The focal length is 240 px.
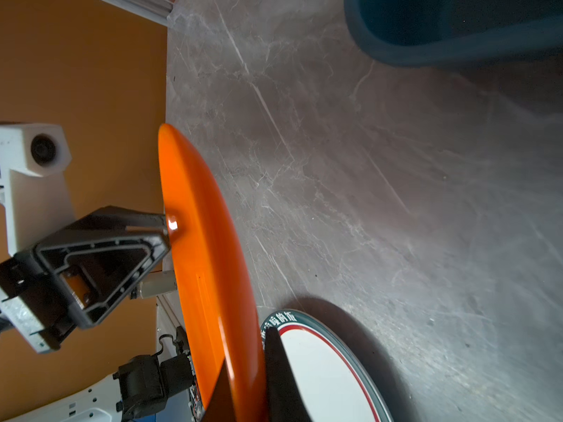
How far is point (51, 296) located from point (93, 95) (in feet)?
1.862

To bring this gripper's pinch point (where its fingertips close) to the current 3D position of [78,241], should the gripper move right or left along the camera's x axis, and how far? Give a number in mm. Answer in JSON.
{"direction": "left", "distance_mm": 120}

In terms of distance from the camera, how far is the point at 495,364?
159 millimetres

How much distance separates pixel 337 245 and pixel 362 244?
2.5 cm

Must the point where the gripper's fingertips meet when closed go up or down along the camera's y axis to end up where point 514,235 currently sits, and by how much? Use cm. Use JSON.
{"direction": "up", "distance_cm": 3.5}

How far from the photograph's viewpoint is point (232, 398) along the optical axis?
60mm

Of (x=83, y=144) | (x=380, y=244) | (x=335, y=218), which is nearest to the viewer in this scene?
(x=380, y=244)

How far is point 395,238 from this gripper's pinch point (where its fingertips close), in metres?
0.144

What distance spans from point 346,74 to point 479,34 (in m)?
0.134

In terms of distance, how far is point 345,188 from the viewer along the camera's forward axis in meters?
0.225

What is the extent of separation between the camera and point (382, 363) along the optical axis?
0.687 ft

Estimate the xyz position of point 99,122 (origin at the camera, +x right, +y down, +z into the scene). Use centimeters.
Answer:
(-44.9, -20.4, 53.1)

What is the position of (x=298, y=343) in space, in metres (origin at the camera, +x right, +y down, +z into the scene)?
(0.017, 0.136, 0.269)

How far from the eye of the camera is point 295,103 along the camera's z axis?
0.265m

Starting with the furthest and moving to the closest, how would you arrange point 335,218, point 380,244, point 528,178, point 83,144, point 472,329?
1. point 83,144
2. point 335,218
3. point 380,244
4. point 472,329
5. point 528,178

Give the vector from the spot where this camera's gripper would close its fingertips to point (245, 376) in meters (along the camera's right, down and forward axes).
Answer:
(0.003, -0.009, -0.035)

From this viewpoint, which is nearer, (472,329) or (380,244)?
(472,329)

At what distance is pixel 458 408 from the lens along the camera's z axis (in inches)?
6.83

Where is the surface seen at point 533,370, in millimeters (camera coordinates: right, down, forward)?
(135, 81, 149)

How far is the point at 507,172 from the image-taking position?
151 millimetres

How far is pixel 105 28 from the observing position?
1.678 feet

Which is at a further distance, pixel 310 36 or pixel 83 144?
pixel 83 144

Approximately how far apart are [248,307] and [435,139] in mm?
171

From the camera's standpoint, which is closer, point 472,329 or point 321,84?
point 472,329

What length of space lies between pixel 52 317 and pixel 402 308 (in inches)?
9.94

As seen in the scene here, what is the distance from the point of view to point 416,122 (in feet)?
0.596

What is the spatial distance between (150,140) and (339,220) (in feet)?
1.929
